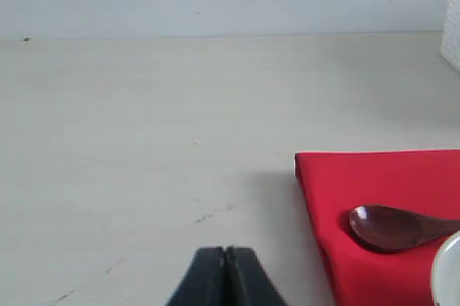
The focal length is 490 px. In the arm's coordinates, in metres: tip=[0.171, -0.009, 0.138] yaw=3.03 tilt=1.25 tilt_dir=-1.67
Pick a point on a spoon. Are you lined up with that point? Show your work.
Spoon: pixel (389, 229)
Spot straight below the gripper: below the picture
Error right in the picture ~ 0.111 m
Error up in the picture ~ 0.164 m
Picture right, in the arm's axes = (cos(yaw), sin(yaw)) = (cos(3.03), sin(3.03)) = (-0.994, 0.111)
Picture up, in the arm's axes = (-sin(yaw), cos(yaw)) = (-0.111, -0.994)
Move = error right * picture right + error up * picture up = 0.111 * (-0.994, 0.111) + 0.164 * (-0.111, -0.994) = (-0.129, -0.151) m
Goal = tip + move = (0.171, -0.009) + (-0.129, -0.151) = (0.042, -0.160) m
Distance to move = sqrt((-0.129)**2 + (-0.151)**2) = 0.199 m
Lined up (within 0.02 m)? 0.199 >= 0.02, so no
